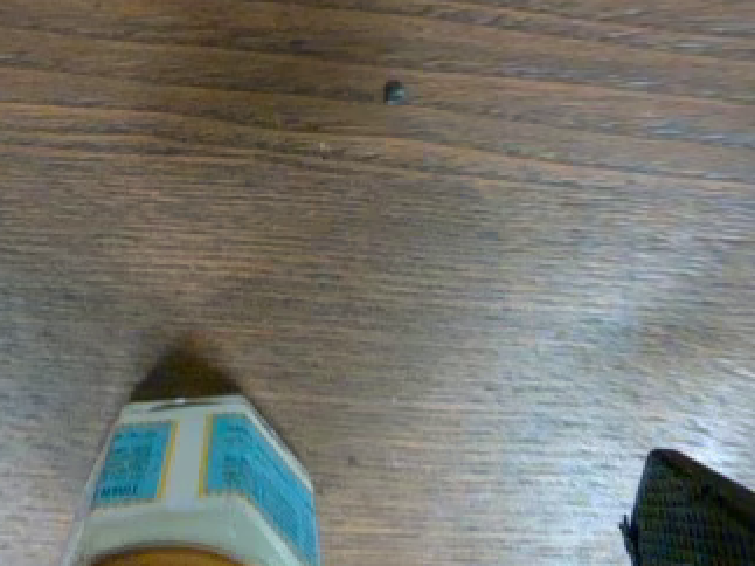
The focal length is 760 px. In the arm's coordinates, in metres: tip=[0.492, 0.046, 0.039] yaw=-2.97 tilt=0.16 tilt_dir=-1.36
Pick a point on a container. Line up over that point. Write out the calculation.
Container: at (192, 550)
Spot straight below the gripper: (273, 335)
Gap right in the picture: about -0.011 m
Gap up in the picture: about -0.010 m
Picture right, in the arm's axes = (cos(yaw), sin(yaw)) = (cos(-2.97), sin(-2.97)) = (-0.985, -0.171)
Picture up, in the arm's axes = (-sin(yaw), cos(yaw)) = (0.171, -0.985)
Move = gap right * picture right + gap up * picture up = -0.011 * (-0.985, -0.171) + (-0.010) * (0.171, -0.985) = (0.009, 0.012) m
Goal = tip + move = (0.492, 0.046) + (0.009, 0.012) = (0.501, 0.058) m
Distance to move = sqrt(0.009^2 + 0.012^2) = 0.015 m
Lined up before the move (within 0.02 m)? 0.015 < 0.02, so yes
